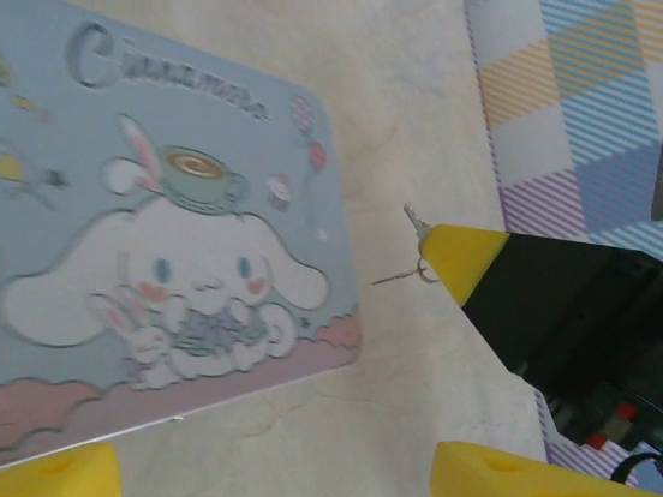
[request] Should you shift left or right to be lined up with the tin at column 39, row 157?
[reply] Left
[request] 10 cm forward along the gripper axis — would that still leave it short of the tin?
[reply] No
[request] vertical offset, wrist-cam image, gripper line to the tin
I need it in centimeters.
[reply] 4.9 cm up
